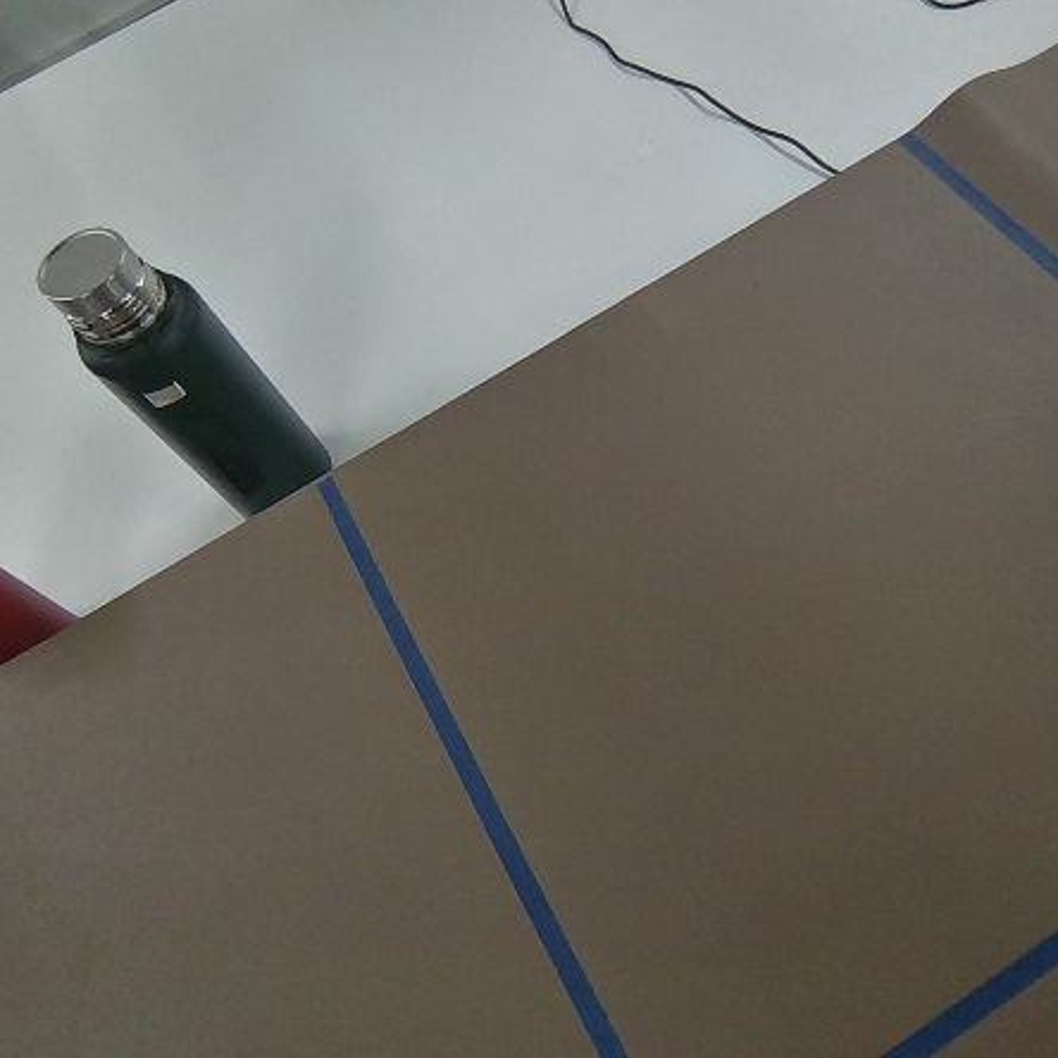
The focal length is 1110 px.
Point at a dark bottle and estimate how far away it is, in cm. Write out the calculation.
Position in the image: (153, 341)
Endpoints: (138, 413), (224, 327)
Apparent size = sqrt((224 - 138)**2 + (413 - 327)**2) = 122 px
Physical size ~ 6.5 cm
Depth = focal length * physical size / apparent size = 1110 * 6.5 / 122 = 59.1 cm
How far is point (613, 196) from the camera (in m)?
0.838
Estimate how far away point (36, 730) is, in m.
0.577
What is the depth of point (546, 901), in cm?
48.9
